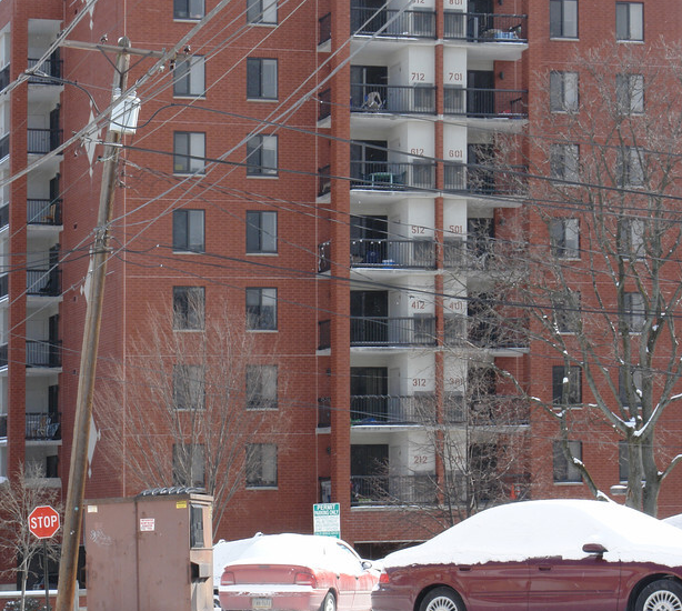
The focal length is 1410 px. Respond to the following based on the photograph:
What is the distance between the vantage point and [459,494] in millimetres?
43275

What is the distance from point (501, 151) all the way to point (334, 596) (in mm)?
24156

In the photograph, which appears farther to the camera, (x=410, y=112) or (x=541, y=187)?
(x=410, y=112)

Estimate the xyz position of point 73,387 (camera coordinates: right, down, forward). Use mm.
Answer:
(-10460, 3200, 55141)

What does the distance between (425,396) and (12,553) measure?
19060mm

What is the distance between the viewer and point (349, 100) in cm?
5067

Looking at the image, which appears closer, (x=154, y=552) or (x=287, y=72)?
(x=154, y=552)

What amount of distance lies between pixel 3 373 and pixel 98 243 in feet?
110

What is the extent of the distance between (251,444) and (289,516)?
305cm

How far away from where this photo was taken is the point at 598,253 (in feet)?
131

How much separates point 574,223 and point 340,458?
11516mm

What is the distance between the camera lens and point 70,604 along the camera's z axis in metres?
24.7

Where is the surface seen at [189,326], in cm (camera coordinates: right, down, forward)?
(-520, 71, 4839)

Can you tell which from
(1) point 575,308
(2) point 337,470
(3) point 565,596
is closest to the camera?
(3) point 565,596

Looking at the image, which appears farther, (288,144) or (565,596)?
(288,144)

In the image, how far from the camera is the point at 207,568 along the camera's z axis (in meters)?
24.5

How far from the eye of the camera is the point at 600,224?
121 ft

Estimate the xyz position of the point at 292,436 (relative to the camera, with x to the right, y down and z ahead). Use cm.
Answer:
(-172, 464, 5037)

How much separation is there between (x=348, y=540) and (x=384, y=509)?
1.71 metres

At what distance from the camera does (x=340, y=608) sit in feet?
73.7

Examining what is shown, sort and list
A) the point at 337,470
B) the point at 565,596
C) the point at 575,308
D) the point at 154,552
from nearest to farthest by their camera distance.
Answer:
the point at 565,596 → the point at 154,552 → the point at 575,308 → the point at 337,470

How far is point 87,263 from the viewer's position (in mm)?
53758

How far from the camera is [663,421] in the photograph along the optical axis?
53386 millimetres
